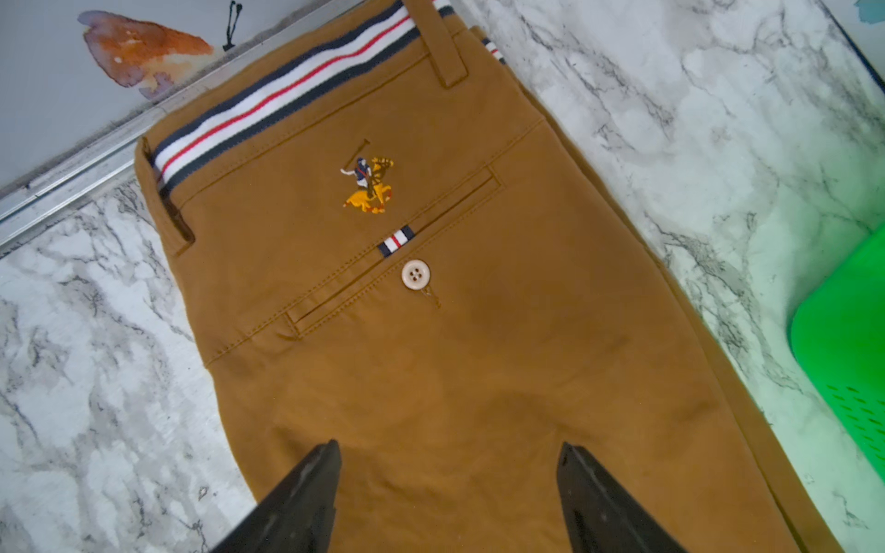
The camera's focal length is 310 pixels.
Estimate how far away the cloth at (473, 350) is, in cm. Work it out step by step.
Physical size: about 27.2 cm
Edge pixels: (250, 487), (644, 246)
Size in pixels = sqrt((644 - 250)^2 + (487 - 246)^2) = 462 px
Distance = focal length * physical size / size in pixels = 310 * 27.2 / 462 = 18.3 cm
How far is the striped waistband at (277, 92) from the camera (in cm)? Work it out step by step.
Physical size: about 2.8 cm
Edge pixels: (266, 75), (291, 114)
Size in pixels = sqrt((291 - 266)^2 + (114 - 75)^2) = 46 px
Distance = focal length * physical size / size in pixels = 310 * 2.8 / 46 = 18.9 cm
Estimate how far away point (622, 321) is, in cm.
19.9
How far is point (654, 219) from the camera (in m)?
0.21
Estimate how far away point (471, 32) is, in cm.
20.2
